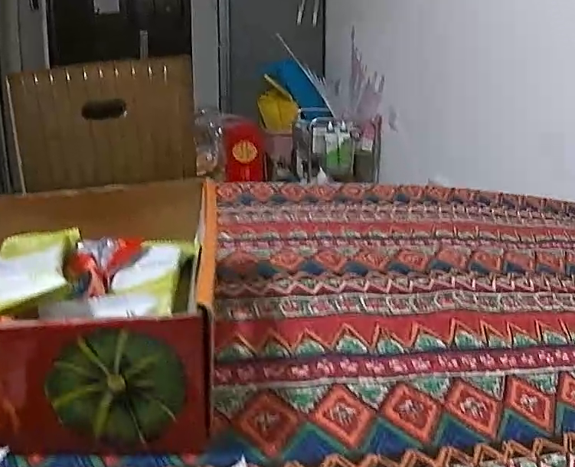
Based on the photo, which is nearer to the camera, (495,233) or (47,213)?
(47,213)

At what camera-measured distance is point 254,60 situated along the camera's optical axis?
9.834ft

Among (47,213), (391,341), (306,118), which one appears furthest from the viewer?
(306,118)

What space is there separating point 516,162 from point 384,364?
0.95 m

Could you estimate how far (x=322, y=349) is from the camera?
32.6 cm

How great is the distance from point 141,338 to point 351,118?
2335 millimetres

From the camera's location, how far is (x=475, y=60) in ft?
4.26

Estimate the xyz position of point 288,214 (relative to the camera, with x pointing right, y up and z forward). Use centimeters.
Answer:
(0.1, 1.9, 58.6)

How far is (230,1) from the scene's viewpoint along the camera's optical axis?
288.8cm

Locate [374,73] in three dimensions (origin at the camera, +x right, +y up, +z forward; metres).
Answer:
(0.334, 0.624, 2.112)

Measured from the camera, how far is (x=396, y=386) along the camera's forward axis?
292 mm

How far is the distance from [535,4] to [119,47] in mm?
4169

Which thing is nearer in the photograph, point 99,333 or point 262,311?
point 99,333

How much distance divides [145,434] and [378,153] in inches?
76.71

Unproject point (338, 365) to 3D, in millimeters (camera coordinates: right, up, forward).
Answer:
(29, -73, 311)

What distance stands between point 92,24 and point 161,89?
3818 mm

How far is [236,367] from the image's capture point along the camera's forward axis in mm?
305

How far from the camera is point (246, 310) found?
14.74 inches

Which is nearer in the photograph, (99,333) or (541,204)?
(99,333)

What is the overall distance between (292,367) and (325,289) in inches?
4.43

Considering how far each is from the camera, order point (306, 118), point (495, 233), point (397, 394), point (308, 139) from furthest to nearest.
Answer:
1. point (306, 118)
2. point (308, 139)
3. point (495, 233)
4. point (397, 394)

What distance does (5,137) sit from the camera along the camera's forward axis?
3574 mm

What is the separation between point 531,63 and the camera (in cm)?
104.1
